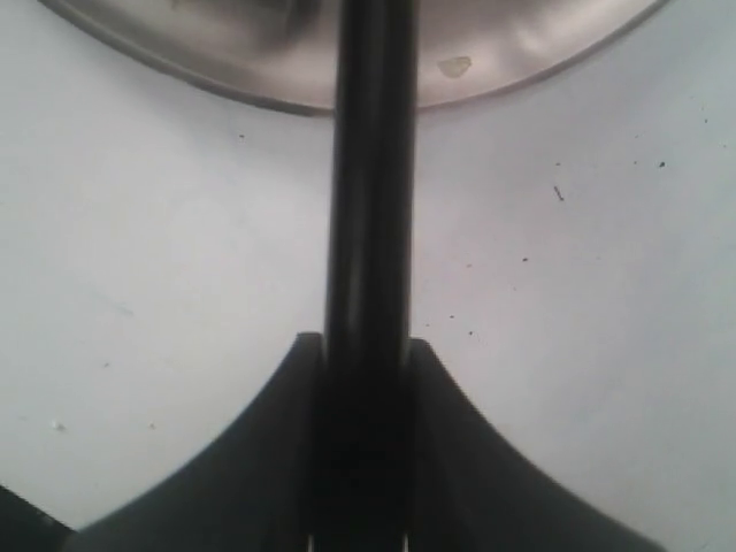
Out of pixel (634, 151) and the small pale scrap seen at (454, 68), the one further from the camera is pixel (634, 151).
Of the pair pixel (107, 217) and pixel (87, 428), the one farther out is pixel (87, 428).
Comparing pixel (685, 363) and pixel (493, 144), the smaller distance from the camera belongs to pixel (493, 144).
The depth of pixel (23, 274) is 0.19 m.
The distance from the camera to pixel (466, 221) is 0.20 m.
